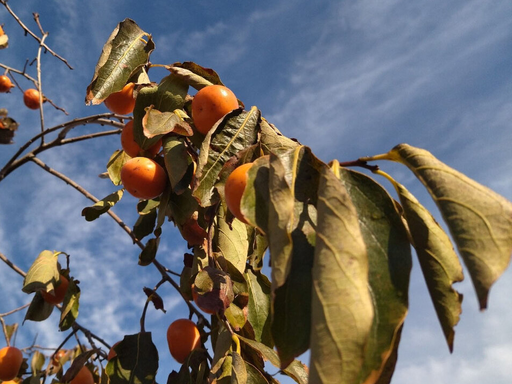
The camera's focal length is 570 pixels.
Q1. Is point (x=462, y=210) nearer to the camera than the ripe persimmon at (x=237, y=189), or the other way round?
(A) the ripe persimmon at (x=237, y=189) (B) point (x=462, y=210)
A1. B

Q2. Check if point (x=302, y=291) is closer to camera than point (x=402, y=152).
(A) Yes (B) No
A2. A

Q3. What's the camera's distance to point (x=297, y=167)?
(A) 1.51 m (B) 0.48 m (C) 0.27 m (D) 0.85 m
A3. B

